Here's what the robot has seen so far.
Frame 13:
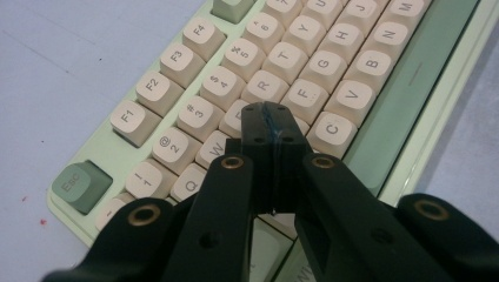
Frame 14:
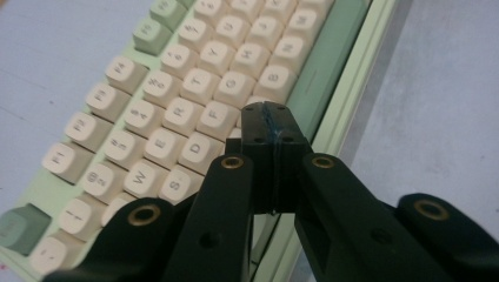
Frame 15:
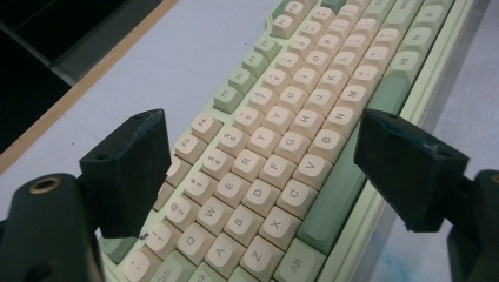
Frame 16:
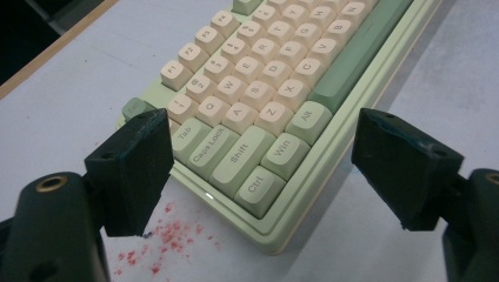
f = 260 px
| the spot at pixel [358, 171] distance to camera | 14.4 cm. |
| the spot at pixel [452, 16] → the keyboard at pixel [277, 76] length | 13.6 cm. |
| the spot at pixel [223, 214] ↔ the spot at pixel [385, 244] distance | 8.1 cm. |
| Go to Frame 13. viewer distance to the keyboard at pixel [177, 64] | 12.7 cm. |
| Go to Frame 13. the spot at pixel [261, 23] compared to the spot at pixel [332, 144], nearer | The spot at pixel [332, 144]. |
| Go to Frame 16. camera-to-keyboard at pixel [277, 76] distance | 15.8 cm. |
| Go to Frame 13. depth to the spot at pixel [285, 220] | 9.6 cm. |
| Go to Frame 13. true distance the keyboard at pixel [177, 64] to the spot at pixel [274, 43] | 5.0 cm. |
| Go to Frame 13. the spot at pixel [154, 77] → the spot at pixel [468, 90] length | 16.1 cm. |
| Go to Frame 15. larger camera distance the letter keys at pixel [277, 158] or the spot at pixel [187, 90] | The spot at pixel [187, 90]. |
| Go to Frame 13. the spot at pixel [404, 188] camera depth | 10.3 cm. |
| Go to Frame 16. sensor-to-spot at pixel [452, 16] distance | 17.9 cm. |
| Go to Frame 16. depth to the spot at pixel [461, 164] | 7.0 cm. |
